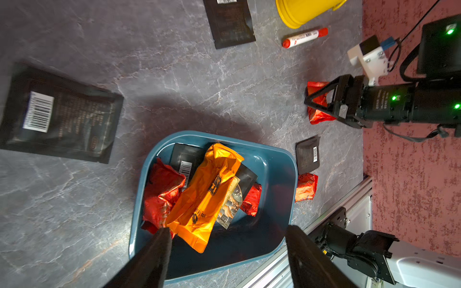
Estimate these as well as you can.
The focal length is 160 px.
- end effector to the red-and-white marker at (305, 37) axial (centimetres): 33.2
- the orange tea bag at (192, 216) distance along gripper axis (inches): 2.8
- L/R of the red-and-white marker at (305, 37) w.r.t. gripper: right
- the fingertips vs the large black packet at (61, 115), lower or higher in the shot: lower
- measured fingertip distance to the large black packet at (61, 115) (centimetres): 21.1
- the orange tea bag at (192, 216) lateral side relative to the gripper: left
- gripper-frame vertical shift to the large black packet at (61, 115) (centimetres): up: 3.4
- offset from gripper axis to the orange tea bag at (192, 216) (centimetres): left: 4.2; down: 6.9
